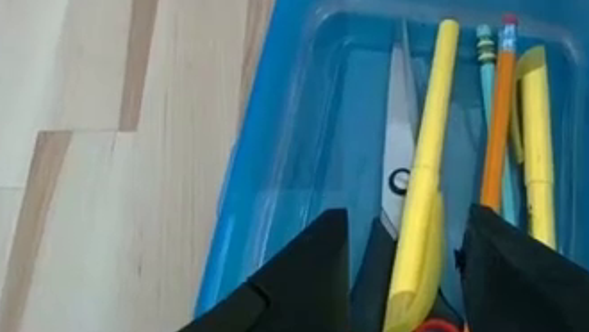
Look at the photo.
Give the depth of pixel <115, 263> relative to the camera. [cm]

24.1 centimetres

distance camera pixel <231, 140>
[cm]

25.3 centimetres

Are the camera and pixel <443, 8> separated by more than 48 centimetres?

No

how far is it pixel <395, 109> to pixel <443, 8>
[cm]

5.2 centimetres

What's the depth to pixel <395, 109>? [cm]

24.3 centimetres

